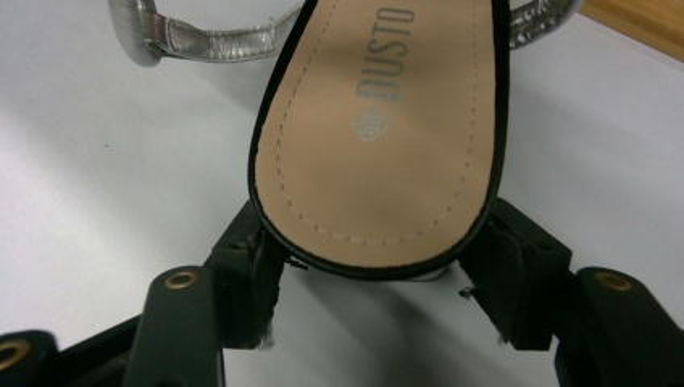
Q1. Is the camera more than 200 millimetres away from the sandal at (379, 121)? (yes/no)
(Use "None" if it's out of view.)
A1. no

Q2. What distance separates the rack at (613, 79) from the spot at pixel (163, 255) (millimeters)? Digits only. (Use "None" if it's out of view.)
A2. None

